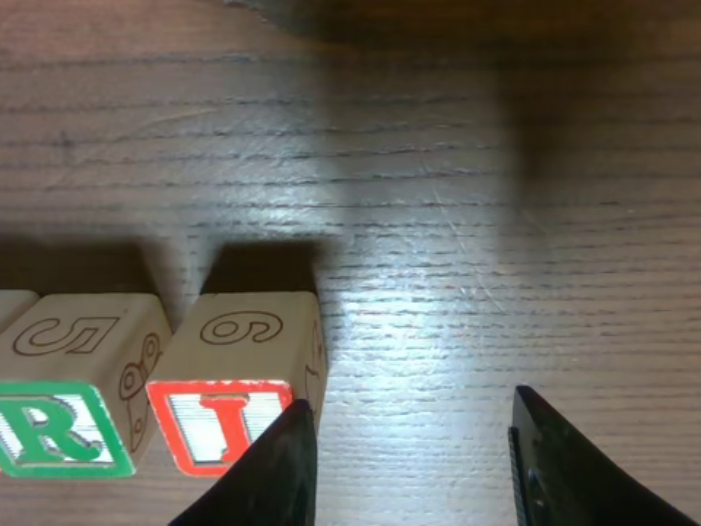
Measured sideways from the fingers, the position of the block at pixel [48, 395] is 70 mm left.
